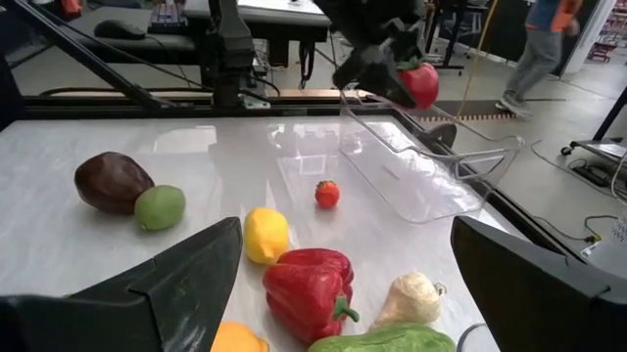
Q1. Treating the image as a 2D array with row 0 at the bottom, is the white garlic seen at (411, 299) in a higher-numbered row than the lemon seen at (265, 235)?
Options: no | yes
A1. no

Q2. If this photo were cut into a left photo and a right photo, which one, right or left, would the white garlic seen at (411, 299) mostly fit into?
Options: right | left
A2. right

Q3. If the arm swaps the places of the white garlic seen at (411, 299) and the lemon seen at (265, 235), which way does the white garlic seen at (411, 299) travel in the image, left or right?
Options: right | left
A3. left

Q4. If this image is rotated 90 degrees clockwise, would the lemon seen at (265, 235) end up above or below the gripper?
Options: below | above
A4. above

